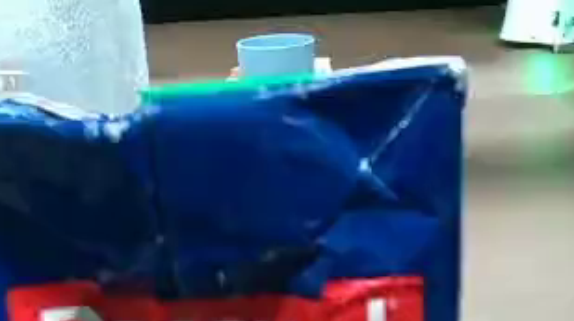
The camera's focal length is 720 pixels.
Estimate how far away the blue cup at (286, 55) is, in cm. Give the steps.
True size ~ 7.4 cm
Edges: (238, 55), (314, 55)
Size in the image = 314 - 238 = 76 px
Distance = focal length * true size / size in the image = 720 * 7.4 / 76 = 70.1 cm
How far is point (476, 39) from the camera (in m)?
1.375
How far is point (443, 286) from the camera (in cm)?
8.1
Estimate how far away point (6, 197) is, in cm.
8.1
